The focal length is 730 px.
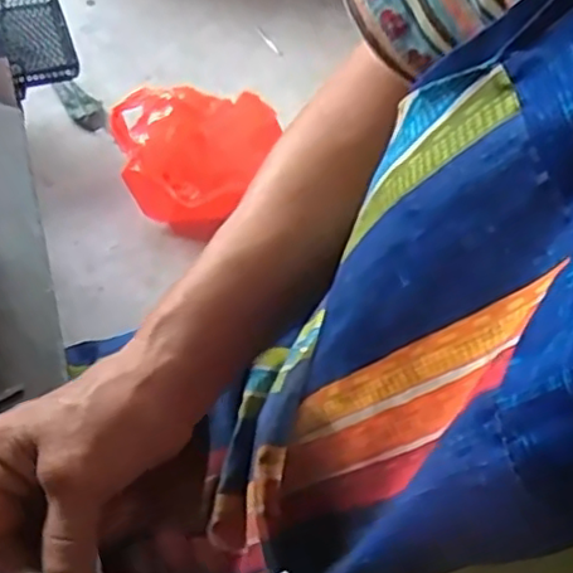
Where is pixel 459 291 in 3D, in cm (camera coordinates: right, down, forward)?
(5.7, 0.3, 26.7)

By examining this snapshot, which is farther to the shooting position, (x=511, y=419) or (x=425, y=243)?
(x=425, y=243)

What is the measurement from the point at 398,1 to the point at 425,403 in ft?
0.565

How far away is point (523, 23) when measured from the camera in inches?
9.41

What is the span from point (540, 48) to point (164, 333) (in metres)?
0.166

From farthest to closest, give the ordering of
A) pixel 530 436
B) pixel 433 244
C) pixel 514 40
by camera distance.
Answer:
pixel 433 244 → pixel 514 40 → pixel 530 436

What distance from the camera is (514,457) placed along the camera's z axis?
0.636 feet

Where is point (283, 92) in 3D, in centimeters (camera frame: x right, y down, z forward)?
(-1.8, -40.2, 162.9)

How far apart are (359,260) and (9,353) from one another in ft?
0.998

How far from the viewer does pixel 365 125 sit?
364mm

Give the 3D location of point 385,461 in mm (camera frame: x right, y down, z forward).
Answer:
(38, 71, 296)

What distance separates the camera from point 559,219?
23.9 centimetres

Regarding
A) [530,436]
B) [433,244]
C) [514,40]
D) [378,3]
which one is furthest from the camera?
[378,3]

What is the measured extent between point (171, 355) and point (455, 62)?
0.148 m

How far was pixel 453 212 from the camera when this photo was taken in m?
0.261

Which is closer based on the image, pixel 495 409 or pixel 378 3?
pixel 495 409

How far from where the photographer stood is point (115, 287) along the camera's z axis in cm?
119.2

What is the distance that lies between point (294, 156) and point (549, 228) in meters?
0.150

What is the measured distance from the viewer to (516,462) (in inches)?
7.61

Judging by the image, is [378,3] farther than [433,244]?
Yes

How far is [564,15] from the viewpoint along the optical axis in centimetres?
23.0

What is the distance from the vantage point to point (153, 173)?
1.258m
